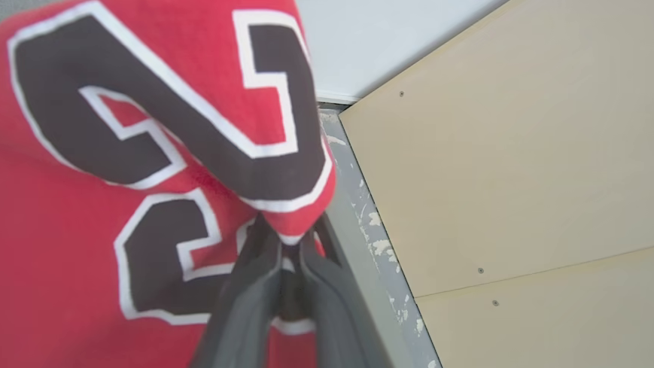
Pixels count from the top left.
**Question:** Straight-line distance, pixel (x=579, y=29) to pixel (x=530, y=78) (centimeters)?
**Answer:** 8.6 cm

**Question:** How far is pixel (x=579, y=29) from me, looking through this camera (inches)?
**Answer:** 21.3 in

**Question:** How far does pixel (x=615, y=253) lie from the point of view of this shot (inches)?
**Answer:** 20.5 in

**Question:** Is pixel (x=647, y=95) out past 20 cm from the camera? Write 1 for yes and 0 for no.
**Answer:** 1

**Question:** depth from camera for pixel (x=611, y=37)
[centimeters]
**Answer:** 51.6 cm

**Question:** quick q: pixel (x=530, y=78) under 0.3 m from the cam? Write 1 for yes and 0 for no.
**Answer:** 0

